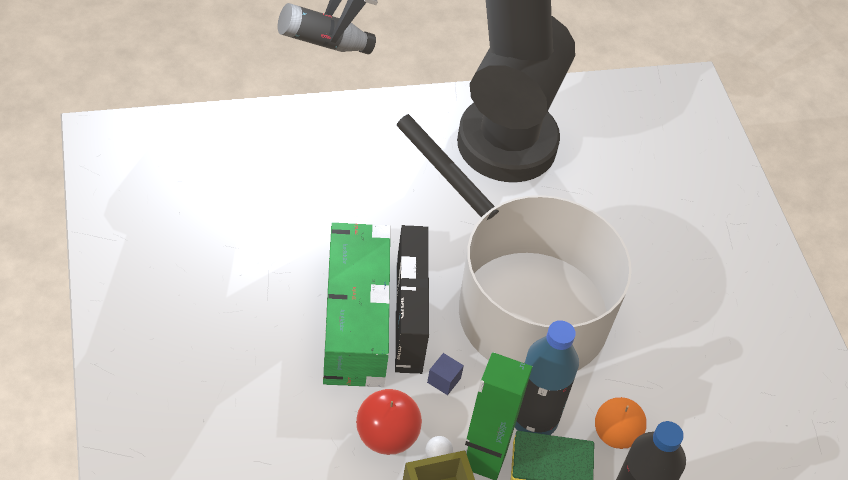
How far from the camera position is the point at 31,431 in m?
2.394

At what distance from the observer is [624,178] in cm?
181.0

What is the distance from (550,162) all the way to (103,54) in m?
1.555

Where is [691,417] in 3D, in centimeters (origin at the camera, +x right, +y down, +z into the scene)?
(32.6, 21.6, 158.0)

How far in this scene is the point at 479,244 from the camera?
5.356 ft

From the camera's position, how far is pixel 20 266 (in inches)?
103.07

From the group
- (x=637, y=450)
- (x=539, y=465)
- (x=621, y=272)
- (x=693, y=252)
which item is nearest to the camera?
(x=637, y=450)

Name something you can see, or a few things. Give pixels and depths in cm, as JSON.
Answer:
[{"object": "box", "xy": [412, 300], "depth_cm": 154.1}, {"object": "bottle", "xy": [322, 30], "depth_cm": 177.1}]

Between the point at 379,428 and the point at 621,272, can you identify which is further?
the point at 621,272

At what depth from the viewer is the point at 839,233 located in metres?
2.882

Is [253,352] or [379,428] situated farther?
[253,352]

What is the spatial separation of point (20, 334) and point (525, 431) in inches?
52.69

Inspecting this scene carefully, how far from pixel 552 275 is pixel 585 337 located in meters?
0.168

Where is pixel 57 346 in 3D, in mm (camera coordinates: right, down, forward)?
(-710, 206, 2511)

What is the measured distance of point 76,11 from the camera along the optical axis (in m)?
3.083

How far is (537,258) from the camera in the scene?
170.3cm

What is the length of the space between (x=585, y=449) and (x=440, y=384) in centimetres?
18.9

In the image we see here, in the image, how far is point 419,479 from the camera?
4.840 ft
